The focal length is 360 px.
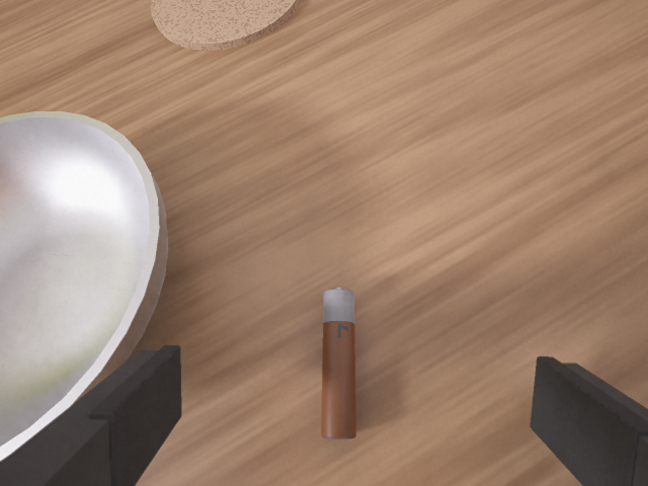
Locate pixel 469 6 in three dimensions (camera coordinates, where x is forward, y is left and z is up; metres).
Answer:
(0.179, -0.072, 0.117)

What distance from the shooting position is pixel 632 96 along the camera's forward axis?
14.8cm

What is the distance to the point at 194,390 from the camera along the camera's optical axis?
0.122 m

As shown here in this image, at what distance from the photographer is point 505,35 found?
0.168 m

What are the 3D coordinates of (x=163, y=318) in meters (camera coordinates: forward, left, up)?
(0.133, 0.059, -0.028)

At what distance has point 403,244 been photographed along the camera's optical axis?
0.134 metres

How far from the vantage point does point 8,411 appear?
11.7cm

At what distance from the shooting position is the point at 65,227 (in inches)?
5.90

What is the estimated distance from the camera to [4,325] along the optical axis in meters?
0.135

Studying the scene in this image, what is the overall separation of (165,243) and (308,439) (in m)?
0.075

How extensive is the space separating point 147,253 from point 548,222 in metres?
0.135

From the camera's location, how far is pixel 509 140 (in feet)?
0.480

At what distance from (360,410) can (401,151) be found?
0.100 meters

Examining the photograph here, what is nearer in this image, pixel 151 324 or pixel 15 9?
pixel 151 324

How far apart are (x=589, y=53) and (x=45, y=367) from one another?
0.251 meters

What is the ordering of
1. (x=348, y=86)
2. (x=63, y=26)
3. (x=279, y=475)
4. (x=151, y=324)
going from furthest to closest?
(x=63, y=26)
(x=348, y=86)
(x=151, y=324)
(x=279, y=475)

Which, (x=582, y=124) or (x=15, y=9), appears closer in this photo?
(x=582, y=124)
